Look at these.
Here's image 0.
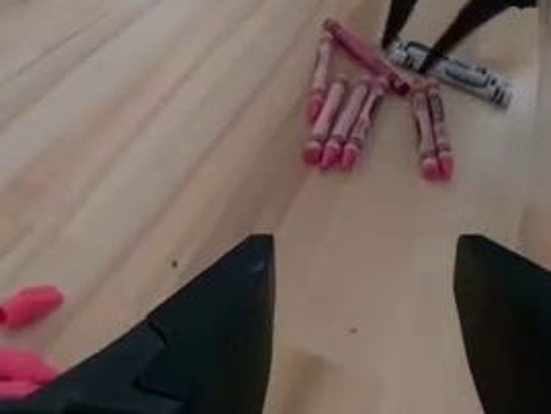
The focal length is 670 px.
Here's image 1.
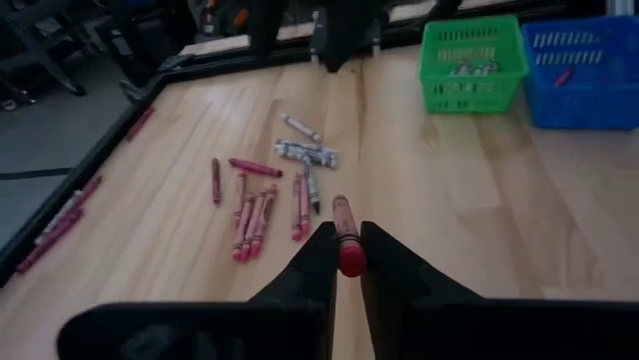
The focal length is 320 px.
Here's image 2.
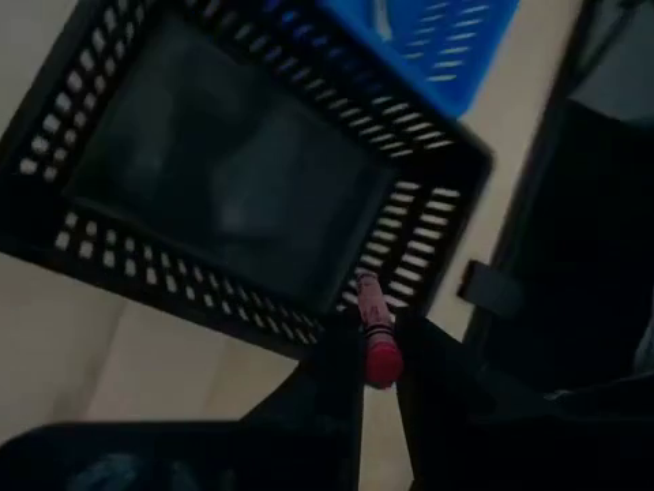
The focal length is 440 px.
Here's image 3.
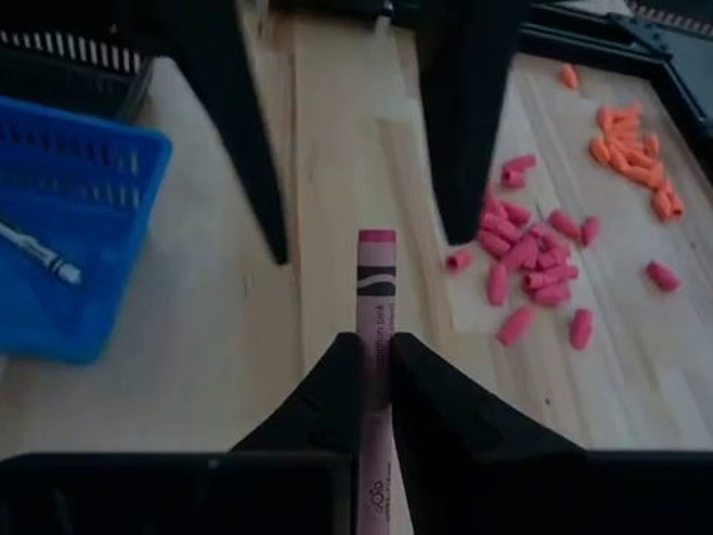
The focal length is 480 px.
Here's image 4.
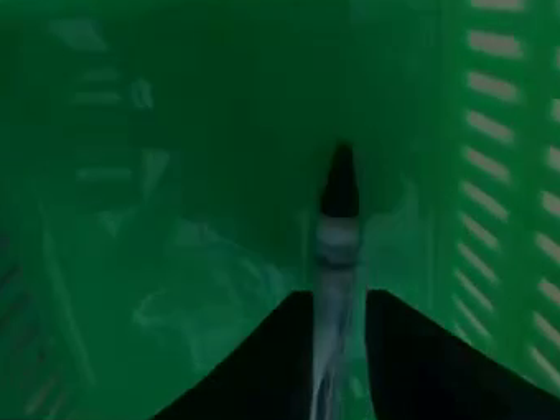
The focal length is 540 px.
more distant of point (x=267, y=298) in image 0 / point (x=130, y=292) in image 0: Point (x=130, y=292) in image 0
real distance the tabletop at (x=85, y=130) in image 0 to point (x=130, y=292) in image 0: 10.3 cm
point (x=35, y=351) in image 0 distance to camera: 24.5 cm
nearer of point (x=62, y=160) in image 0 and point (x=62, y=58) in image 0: Point (x=62, y=160) in image 0
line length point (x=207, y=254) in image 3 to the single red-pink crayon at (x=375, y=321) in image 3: 18.8 cm
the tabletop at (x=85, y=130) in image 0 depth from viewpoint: 33.3 cm
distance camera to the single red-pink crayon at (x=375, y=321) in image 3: 10.3 cm
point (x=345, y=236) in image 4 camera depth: 10.4 cm
